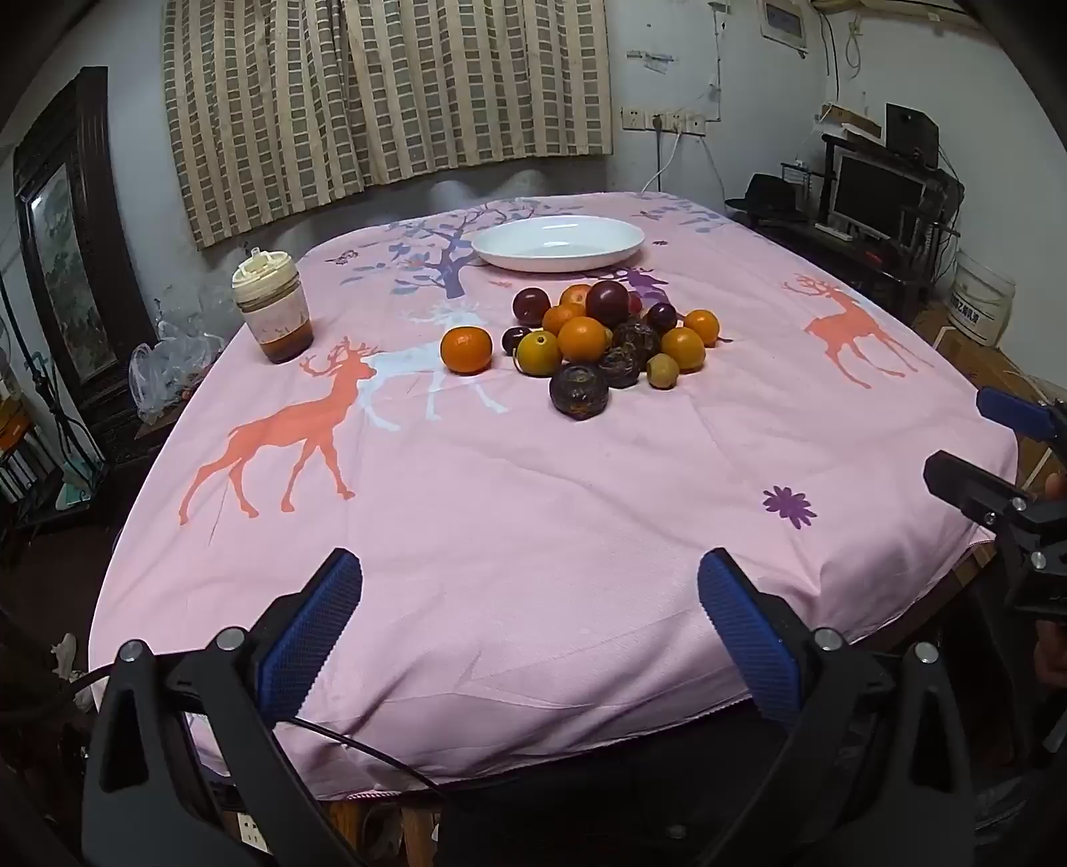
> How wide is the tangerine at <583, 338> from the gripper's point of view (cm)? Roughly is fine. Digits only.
4
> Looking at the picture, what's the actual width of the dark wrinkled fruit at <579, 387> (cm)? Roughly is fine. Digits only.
4
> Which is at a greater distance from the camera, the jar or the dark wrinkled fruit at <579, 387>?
jar
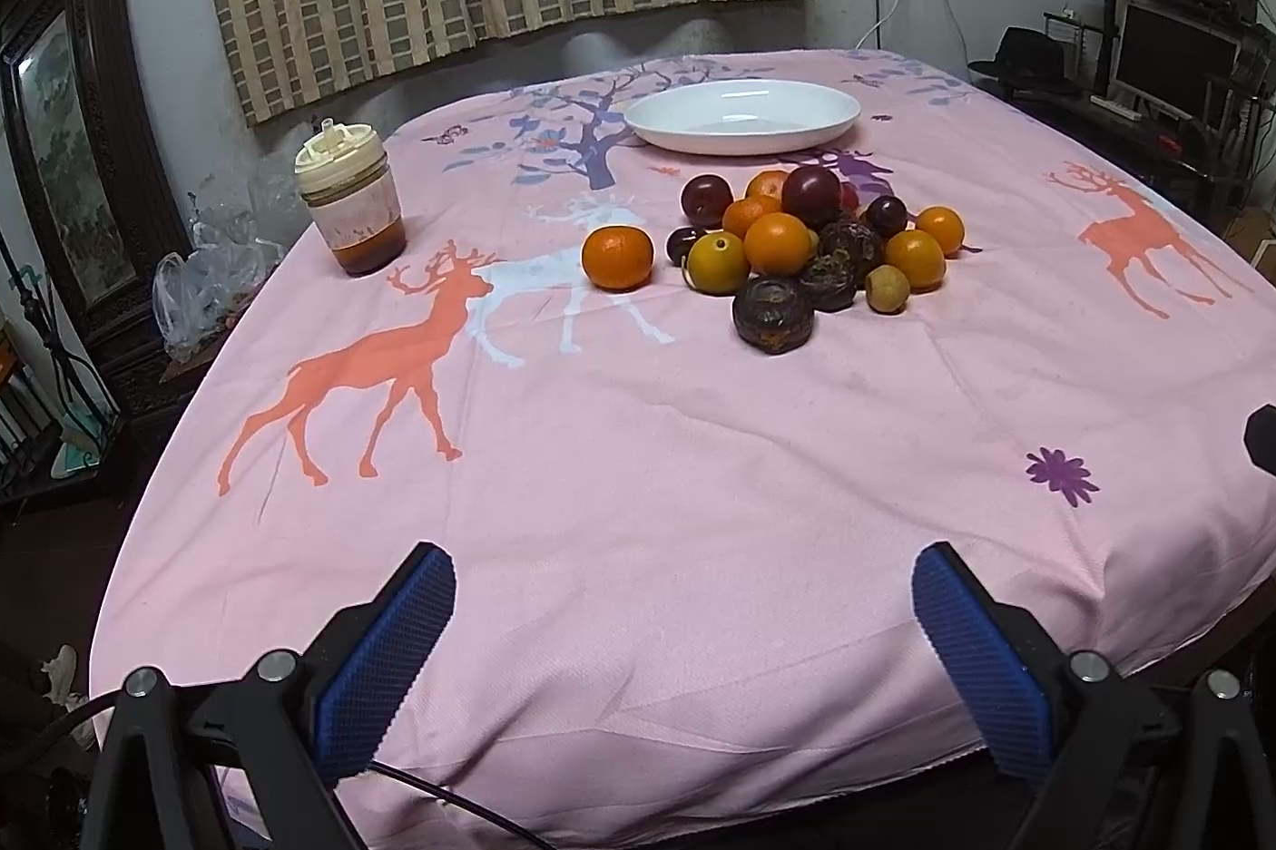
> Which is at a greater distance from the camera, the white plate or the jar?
white plate
